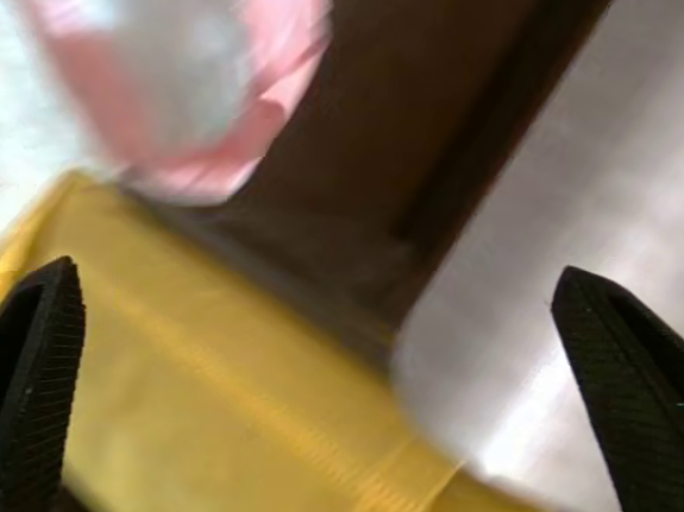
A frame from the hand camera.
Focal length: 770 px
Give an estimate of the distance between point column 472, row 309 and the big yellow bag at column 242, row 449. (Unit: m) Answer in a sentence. Measured point to point, point column 472, row 309 and the big yellow bag at column 242, row 449 are 0.134 m apart.
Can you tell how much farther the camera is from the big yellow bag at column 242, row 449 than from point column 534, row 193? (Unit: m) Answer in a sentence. Subtracting the depth of point column 534, row 193 from that of the big yellow bag at column 242, row 449 gives 0.048 m.
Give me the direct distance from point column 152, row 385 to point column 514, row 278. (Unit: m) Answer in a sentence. The real-world distance between point column 152, row 385 and point column 514, row 278 is approximately 0.209 m.
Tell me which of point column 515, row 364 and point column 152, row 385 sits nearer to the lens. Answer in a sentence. Comparing point column 515, row 364 and point column 152, row 385, the smaller distance from the camera belongs to point column 515, row 364.
